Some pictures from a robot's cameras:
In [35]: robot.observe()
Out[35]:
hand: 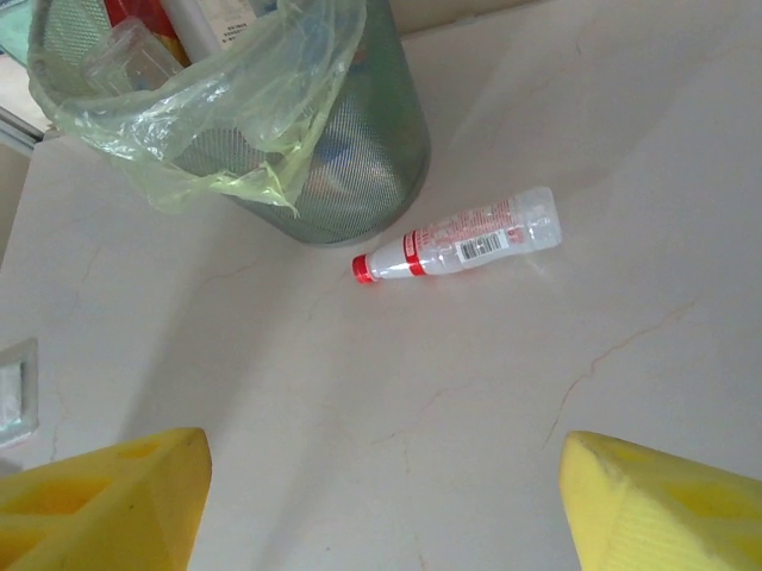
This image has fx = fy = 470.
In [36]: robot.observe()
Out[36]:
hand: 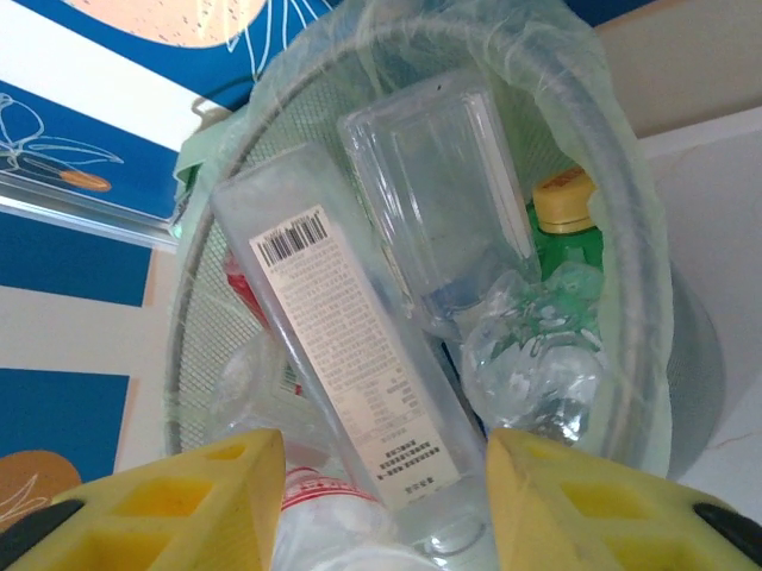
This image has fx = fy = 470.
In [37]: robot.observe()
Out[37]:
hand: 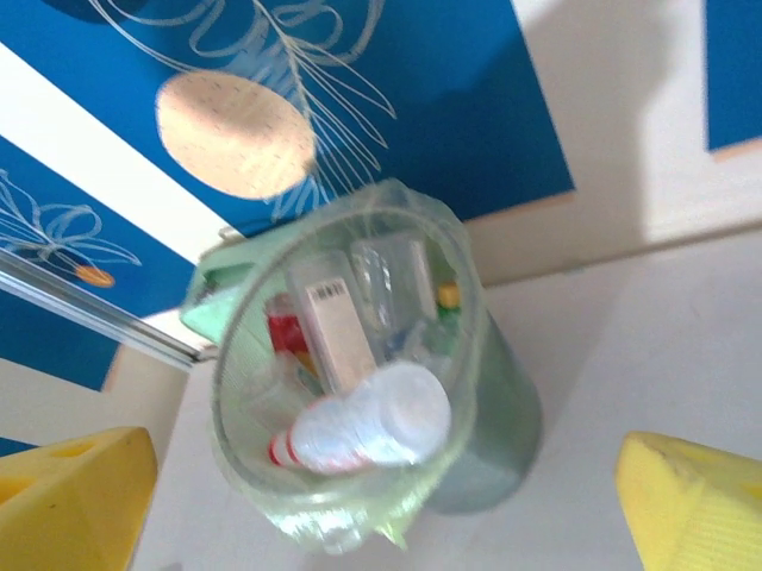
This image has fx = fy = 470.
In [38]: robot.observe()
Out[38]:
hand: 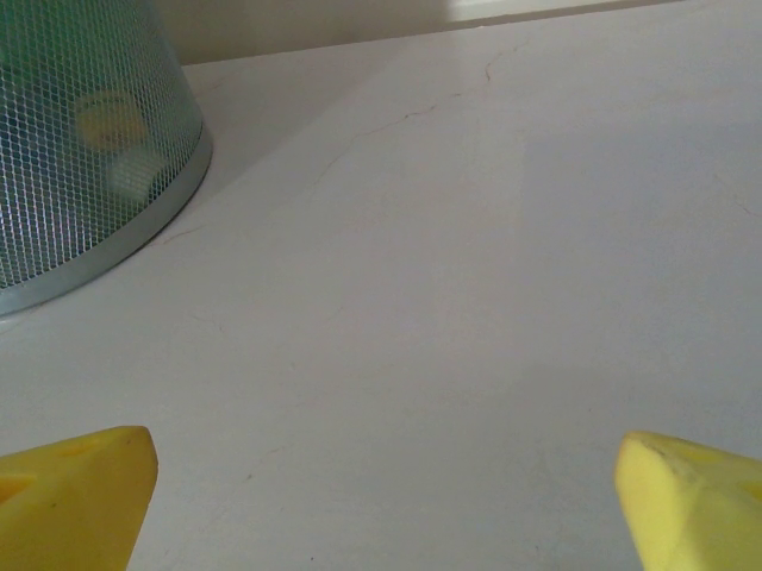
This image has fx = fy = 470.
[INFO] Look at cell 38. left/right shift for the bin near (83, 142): 0.14 m left
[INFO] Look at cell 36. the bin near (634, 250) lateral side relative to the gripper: Right
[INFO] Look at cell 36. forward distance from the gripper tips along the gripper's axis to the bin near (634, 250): 0.03 m
